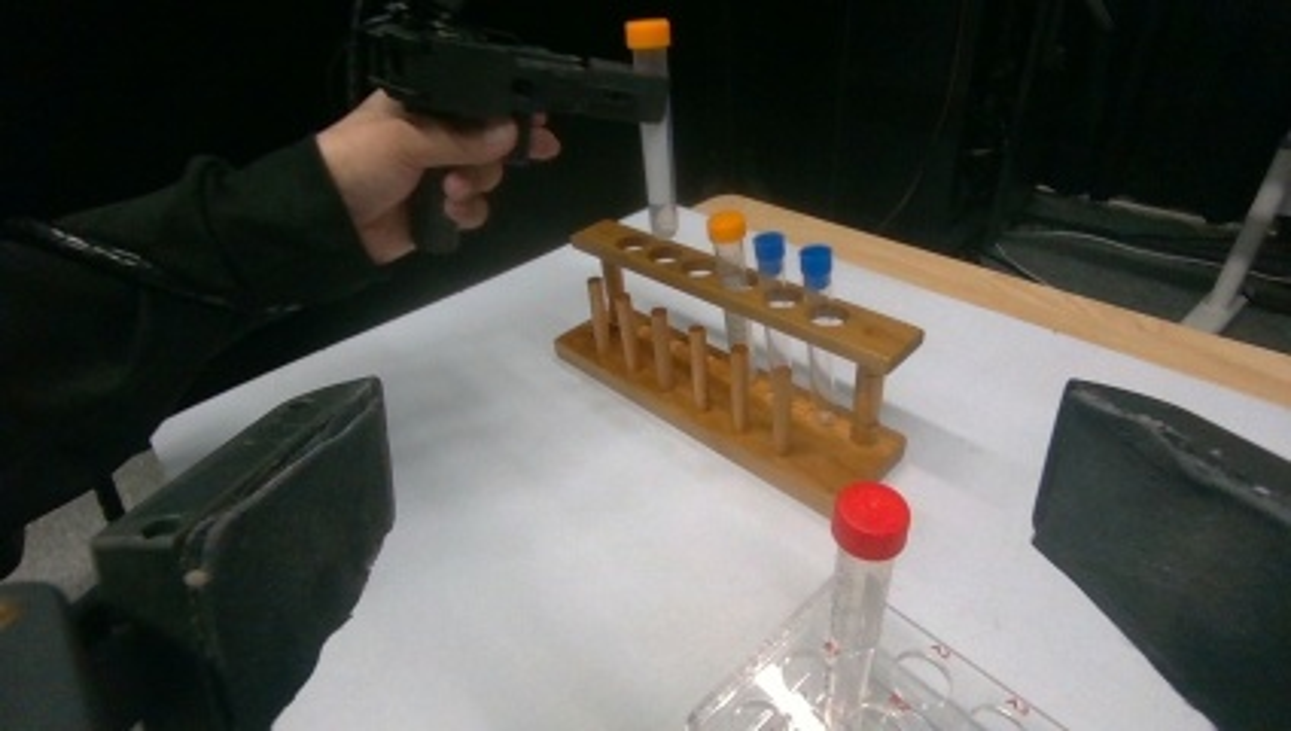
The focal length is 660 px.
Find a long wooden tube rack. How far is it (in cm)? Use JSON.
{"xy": [738, 403], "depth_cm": 36.9}
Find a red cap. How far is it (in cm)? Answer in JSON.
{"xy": [872, 510], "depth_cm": 18.5}
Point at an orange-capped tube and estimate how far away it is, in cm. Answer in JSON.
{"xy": [647, 31], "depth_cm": 32.3}
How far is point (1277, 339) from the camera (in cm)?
139.7
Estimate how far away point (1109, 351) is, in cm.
43.7
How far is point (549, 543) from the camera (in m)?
0.349
